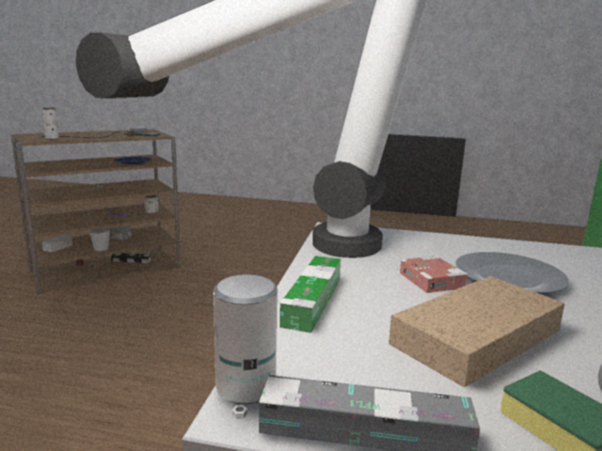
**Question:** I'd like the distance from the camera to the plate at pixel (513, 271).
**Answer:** 89.5 centimetres

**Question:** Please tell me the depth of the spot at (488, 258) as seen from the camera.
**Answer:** 93.3 centimetres

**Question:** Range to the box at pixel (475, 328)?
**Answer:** 60.6 centimetres

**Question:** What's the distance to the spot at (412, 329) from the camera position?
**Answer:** 60.9 centimetres

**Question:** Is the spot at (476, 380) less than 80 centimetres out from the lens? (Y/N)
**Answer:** Y

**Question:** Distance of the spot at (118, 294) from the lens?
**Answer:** 228.7 centimetres

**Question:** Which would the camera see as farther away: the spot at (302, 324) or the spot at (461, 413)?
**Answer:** the spot at (302, 324)

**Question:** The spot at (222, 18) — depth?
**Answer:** 81.4 centimetres

